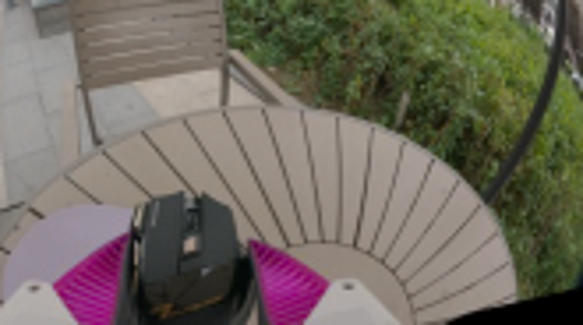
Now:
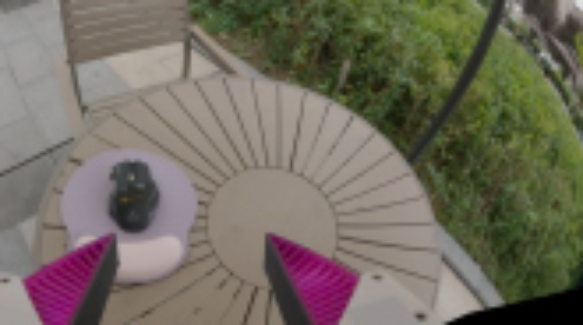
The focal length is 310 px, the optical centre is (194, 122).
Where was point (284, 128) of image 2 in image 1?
[346, 179]
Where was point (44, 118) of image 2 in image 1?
[67, 150]
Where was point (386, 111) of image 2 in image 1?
[448, 150]
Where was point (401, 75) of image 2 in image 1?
[464, 108]
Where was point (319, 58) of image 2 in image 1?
[375, 92]
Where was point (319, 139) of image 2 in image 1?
[393, 194]
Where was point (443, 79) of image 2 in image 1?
[506, 109]
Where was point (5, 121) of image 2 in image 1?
[25, 150]
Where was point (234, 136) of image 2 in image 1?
[273, 190]
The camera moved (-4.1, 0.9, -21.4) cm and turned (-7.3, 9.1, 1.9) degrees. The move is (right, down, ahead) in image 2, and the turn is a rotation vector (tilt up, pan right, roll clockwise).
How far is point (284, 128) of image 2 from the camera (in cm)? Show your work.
In image 1: (346, 179)
Lens distortion: too large to triangulate
Depth ≈ 68.4 cm
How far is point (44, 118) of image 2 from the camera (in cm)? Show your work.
In image 1: (67, 150)
Lens distortion: too large to triangulate
Depth ≈ 163.1 cm
